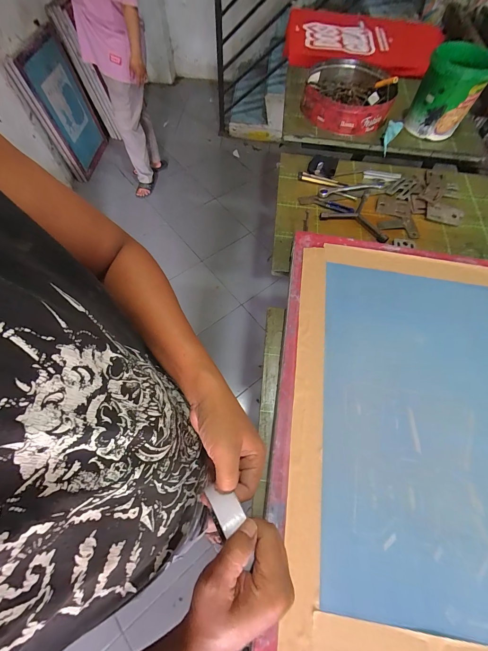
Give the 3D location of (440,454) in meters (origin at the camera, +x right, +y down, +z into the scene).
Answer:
(0.297, 0.195, 0.406)

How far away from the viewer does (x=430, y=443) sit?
41.2 centimetres

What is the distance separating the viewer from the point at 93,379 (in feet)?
0.664

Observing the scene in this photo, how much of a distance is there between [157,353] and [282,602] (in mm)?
253

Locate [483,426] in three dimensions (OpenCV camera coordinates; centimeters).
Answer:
(38.8, 16.4, 43.6)

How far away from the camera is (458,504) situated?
15.06 inches

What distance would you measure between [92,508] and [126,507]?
30 mm

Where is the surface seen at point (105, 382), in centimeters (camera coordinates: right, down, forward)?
(-11.0, 4.5, 21.4)

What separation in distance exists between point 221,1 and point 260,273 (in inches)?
58.48

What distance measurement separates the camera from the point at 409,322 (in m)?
0.499

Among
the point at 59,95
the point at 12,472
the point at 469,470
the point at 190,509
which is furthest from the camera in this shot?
the point at 59,95

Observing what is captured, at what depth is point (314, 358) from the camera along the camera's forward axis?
45.0 centimetres

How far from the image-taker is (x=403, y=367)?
18.21 inches

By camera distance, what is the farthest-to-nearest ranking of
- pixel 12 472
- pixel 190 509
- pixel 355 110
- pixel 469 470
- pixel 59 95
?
pixel 59 95, pixel 355 110, pixel 469 470, pixel 190 509, pixel 12 472

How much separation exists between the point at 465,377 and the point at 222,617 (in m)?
0.498

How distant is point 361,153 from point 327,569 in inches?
38.02

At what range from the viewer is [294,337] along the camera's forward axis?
0.474 meters

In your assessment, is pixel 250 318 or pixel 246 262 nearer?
pixel 250 318

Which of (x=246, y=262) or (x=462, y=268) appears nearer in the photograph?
(x=462, y=268)

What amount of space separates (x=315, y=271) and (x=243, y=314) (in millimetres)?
1041

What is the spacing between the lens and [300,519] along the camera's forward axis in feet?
1.220

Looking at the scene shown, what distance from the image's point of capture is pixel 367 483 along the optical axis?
38.6cm

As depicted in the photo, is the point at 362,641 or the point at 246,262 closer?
the point at 362,641
